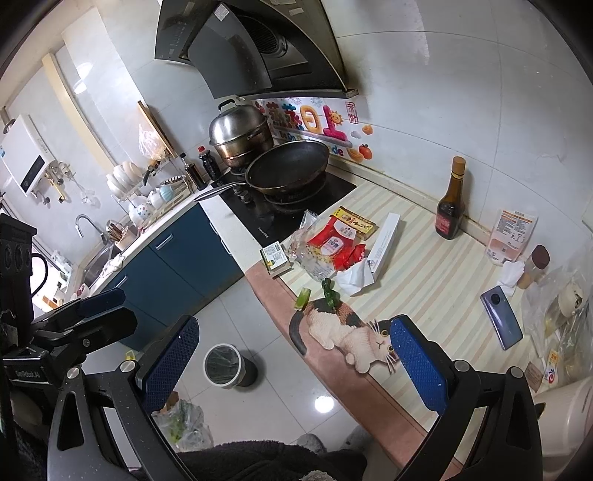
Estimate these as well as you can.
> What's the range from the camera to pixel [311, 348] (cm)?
It's 48.8 centimetres away.
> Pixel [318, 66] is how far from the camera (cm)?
About 46.0 centimetres.
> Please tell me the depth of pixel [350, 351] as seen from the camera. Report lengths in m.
Looks like 0.457 metres.
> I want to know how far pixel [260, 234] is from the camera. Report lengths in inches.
30.8 inches from the camera.
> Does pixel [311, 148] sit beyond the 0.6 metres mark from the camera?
Yes
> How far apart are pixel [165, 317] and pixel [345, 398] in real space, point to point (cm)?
Roughly 150.3 centimetres.
